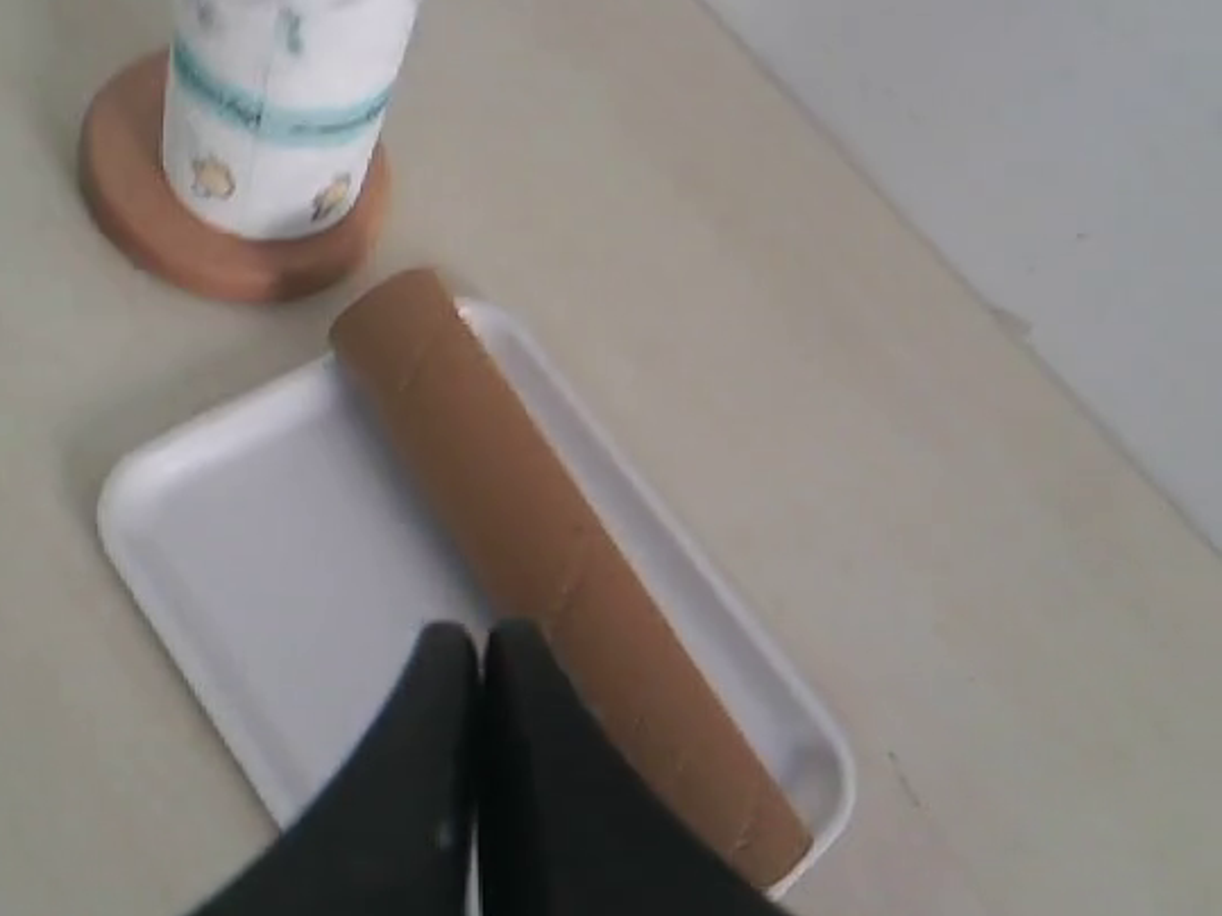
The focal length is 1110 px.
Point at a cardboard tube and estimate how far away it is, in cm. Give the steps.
Pixel: (529, 536)
Endpoints: (367, 296), (762, 886)
Size in the image = sqrt((762 - 367)^2 + (886 - 296)^2) = 710 px
Actual size: about 24.5 cm
Distance from the camera = focal length * actual size / size in the image = 1110 * 24.5 / 710 = 38.3 cm
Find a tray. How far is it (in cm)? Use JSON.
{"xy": [273, 540], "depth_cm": 41.9}
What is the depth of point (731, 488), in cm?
49.7
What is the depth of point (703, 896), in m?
0.070
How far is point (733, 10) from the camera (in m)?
0.643
